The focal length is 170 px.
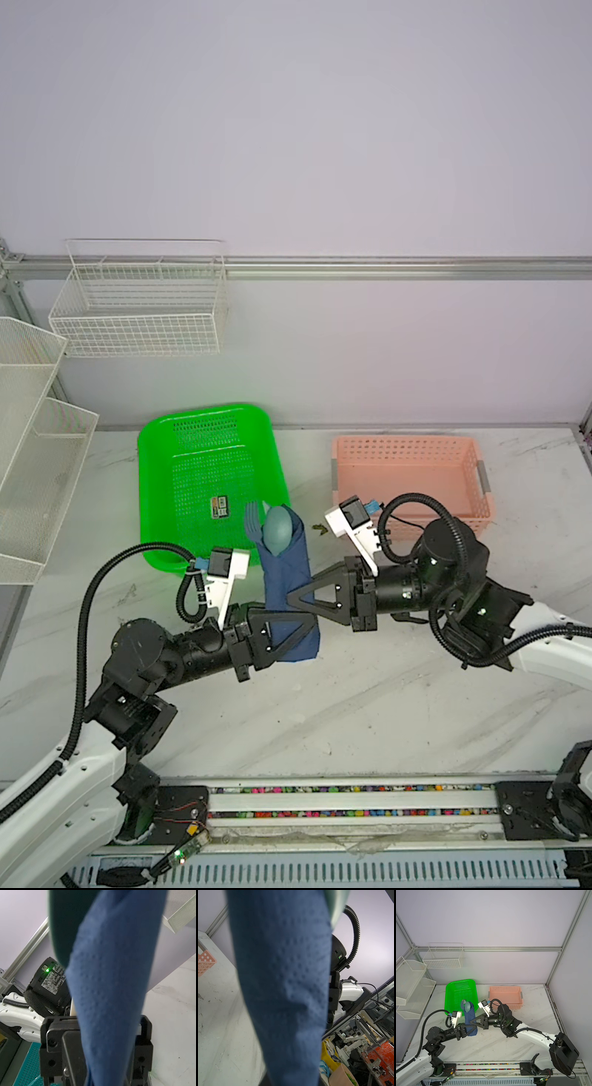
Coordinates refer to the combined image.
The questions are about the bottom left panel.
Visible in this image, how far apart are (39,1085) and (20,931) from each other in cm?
51.3

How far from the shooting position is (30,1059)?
88.7 centimetres

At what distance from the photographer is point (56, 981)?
229 mm

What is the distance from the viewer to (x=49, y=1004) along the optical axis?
0.229 metres

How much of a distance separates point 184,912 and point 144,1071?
0.364 metres

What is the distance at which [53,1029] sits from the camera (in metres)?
0.149

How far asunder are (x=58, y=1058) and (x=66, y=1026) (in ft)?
0.113

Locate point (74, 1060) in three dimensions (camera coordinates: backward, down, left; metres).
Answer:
(-0.124, 0.047, 0.016)

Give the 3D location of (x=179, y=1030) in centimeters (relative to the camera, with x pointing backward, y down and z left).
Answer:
(-42.9, 9.7, -20.3)

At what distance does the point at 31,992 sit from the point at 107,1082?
0.604ft

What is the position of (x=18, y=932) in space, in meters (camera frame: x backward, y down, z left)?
(-0.594, -0.176, 0.268)

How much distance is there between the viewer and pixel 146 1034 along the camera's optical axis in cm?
16.6

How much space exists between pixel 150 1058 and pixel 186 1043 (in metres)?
0.276

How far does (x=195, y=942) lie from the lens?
22.14 inches

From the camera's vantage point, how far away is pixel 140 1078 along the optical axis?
16.5 centimetres

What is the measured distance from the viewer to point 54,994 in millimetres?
226

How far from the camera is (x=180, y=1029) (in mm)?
428
